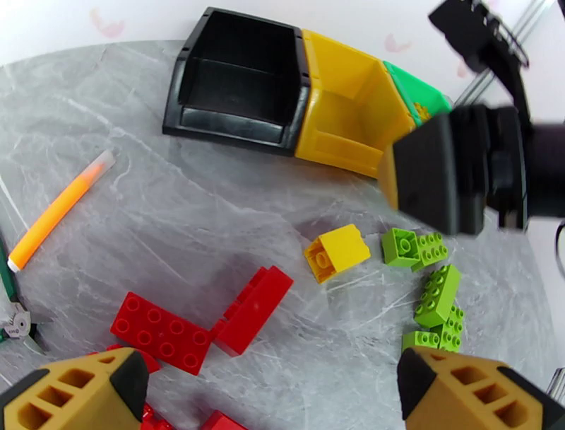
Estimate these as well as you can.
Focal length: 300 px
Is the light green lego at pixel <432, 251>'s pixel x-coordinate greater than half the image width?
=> yes
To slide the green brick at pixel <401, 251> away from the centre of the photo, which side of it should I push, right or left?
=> left
